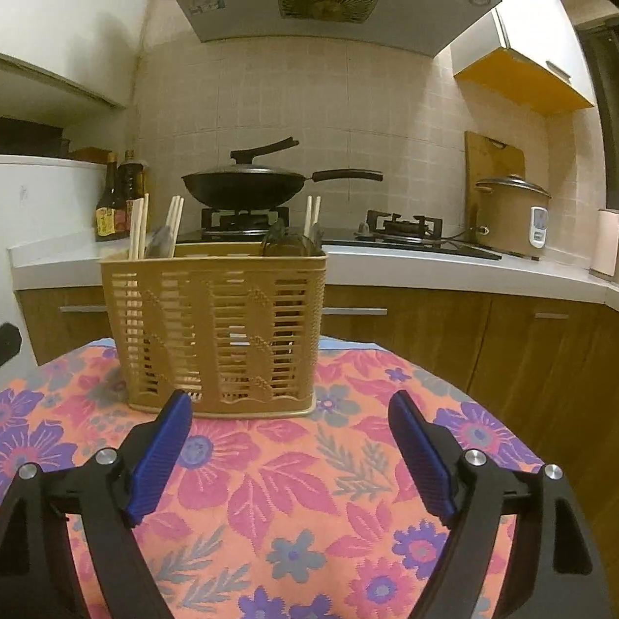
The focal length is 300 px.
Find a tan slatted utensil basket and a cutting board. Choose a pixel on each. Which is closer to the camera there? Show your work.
Tan slatted utensil basket: pixel (219, 322), depth ≈ 22.8 cm
Cutting board: pixel (489, 158), depth ≈ 87.8 cm
Comparison: 22.8 < 87.8
Answer: tan slatted utensil basket
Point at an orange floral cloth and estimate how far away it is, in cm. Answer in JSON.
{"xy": [300, 529], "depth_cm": 16.1}
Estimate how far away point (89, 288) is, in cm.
46.7
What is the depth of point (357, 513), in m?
0.172
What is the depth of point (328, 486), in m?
0.195
